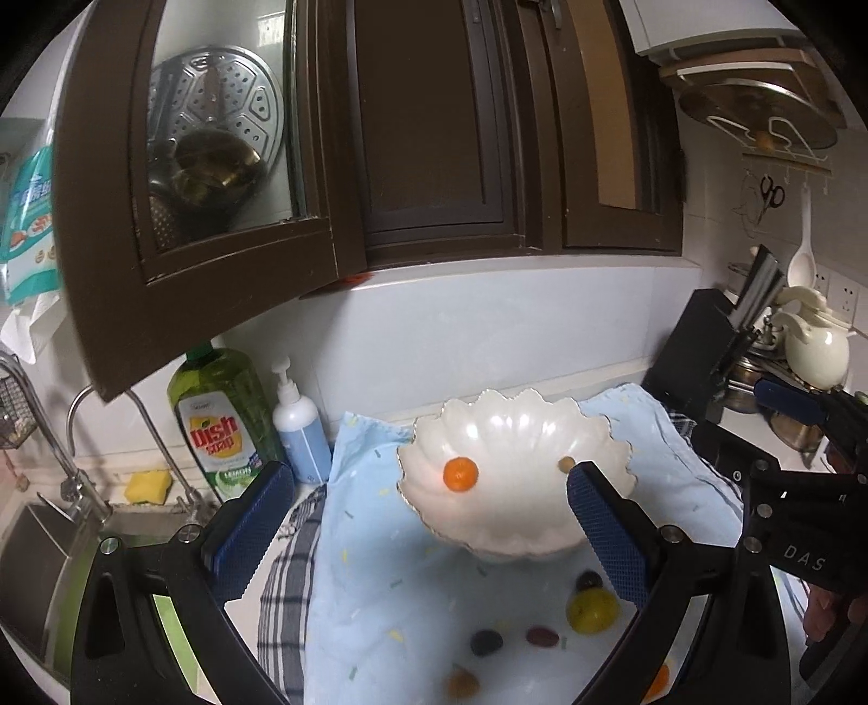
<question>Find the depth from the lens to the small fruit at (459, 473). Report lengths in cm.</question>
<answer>Roughly 39.0 cm.</answer>
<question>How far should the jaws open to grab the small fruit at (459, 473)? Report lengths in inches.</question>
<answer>Roughly 1.7 in.</answer>
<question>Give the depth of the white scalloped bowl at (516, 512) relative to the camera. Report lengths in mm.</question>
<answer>Roughly 361 mm.</answer>
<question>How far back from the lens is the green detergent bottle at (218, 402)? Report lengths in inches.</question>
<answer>Roughly 11.7 in.</answer>
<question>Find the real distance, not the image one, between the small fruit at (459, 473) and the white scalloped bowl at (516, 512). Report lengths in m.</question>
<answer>Roughly 0.085 m.</answer>
